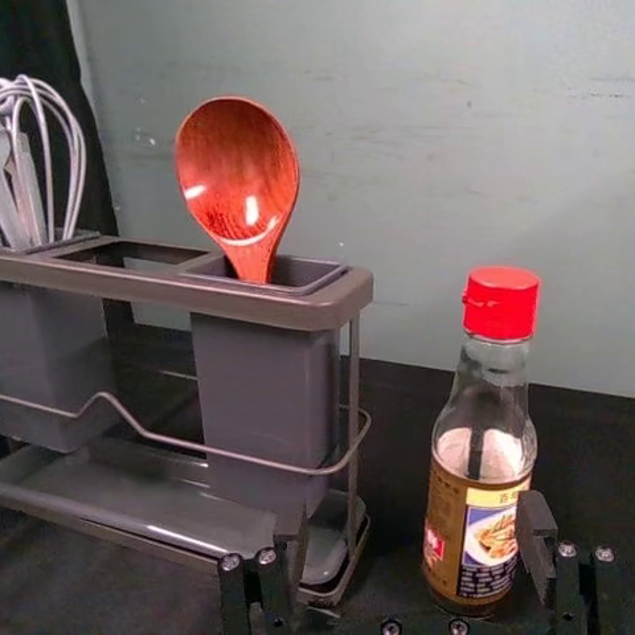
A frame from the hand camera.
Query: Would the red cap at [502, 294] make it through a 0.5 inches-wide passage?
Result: no
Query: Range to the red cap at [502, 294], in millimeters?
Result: 197 millimeters
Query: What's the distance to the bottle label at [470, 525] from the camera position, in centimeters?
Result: 22.6 centimeters
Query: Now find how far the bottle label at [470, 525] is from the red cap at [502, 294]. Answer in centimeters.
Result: 10.4 centimeters
